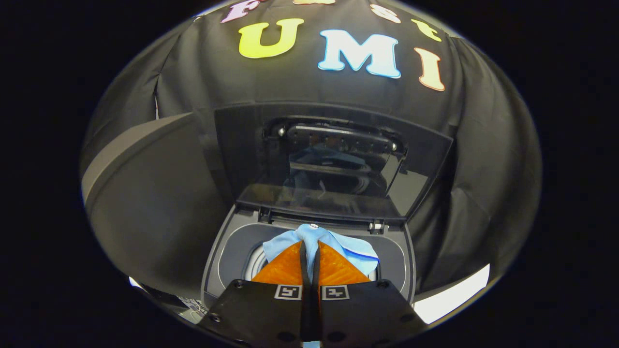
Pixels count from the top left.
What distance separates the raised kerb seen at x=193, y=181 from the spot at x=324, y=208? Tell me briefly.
This image doesn't seem to have a raised kerb in it.

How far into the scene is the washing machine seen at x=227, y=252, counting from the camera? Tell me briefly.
The estimated depth of the washing machine seen at x=227, y=252 from the camera is 22.8 centimeters.

